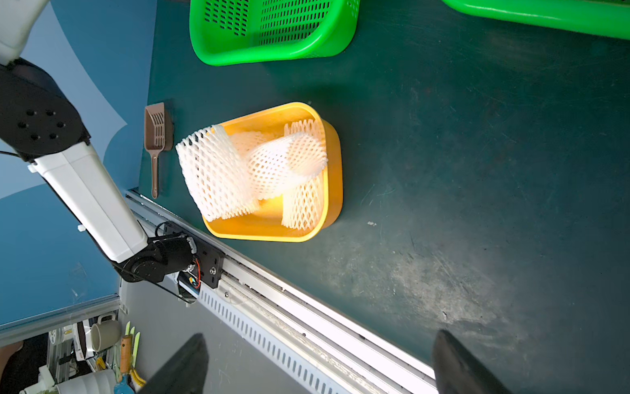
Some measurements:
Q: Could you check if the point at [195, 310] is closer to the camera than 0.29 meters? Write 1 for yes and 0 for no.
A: 0
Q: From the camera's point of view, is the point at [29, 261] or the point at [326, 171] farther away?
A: point at [29, 261]
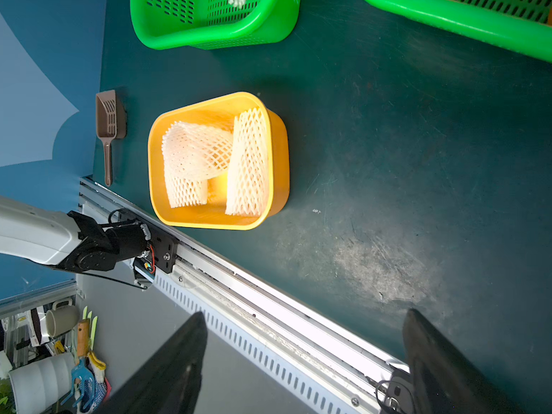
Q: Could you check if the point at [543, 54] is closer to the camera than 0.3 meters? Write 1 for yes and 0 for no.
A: 1
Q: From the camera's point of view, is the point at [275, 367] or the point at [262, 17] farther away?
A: point at [275, 367]
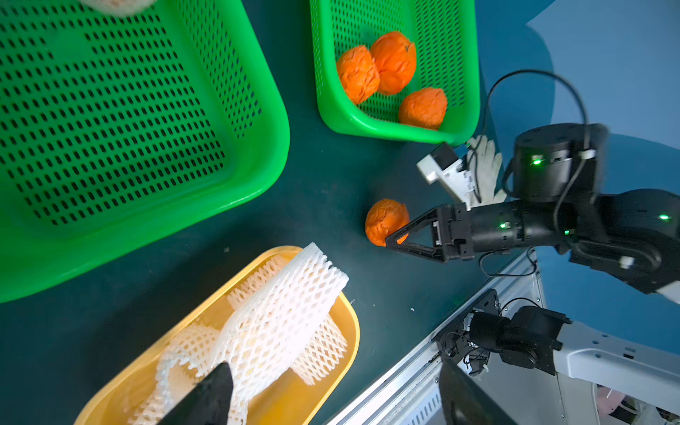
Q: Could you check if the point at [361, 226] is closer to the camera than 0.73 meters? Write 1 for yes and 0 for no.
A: 1
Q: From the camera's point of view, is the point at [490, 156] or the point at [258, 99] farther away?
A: point at [490, 156]
